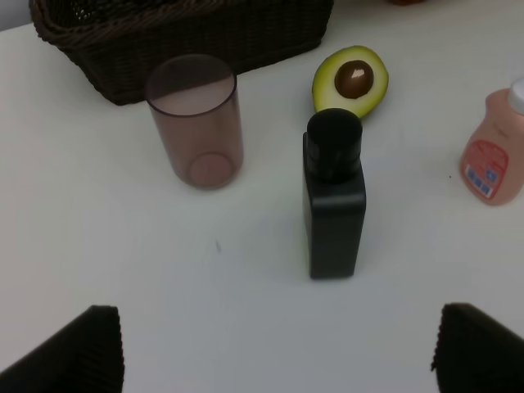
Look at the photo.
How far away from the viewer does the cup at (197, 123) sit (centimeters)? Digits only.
34.8
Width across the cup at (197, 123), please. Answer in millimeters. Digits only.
64
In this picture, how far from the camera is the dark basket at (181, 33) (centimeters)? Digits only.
44.7
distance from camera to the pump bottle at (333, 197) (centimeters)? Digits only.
29.4
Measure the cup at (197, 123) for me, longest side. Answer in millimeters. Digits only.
111
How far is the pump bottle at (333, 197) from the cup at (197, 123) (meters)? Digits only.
0.116
